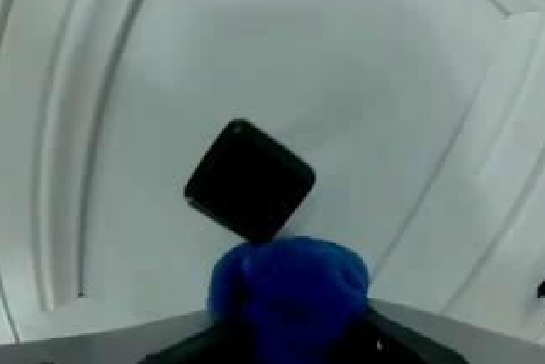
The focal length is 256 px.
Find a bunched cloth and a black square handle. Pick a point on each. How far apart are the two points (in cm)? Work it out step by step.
Bunched cloth: pixel (286, 300), depth ≈ 8.5 cm
Black square handle: pixel (250, 177), depth ≈ 7.1 cm
Gap across the image ≈ 4.4 cm
Depth gap = 8.5 - 7.1 = 1.4 cm
Total distance = sqrt(gap across the image^2 + depth gap^2) = sqrt(4.4^2 + 1.4^2) = 4.6 cm
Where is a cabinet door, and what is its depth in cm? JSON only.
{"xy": [311, 14], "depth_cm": 7.4}
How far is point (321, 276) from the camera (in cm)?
8.6
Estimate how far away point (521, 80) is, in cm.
8.4
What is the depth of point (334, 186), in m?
0.093
